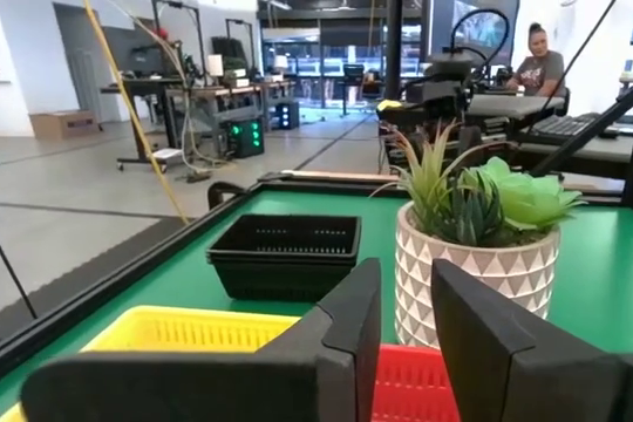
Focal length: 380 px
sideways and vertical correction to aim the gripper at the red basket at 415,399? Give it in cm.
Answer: right: 1.9 cm / down: 14.2 cm
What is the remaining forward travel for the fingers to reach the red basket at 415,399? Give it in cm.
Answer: 9.4 cm
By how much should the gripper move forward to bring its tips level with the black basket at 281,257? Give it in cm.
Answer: 25.6 cm
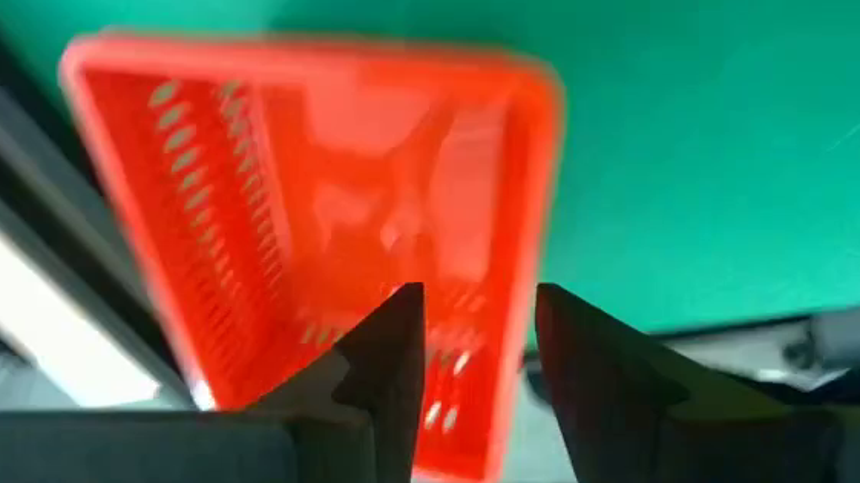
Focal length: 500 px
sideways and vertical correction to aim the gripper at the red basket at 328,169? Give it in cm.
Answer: left: 4.9 cm / up: 1.0 cm
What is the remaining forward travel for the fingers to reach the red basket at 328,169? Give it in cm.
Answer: 8.4 cm
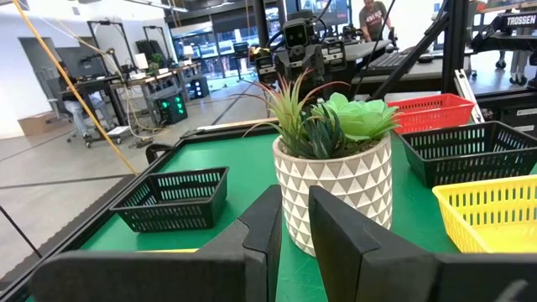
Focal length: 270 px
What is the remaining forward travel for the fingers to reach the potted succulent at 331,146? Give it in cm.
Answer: 15.3 cm
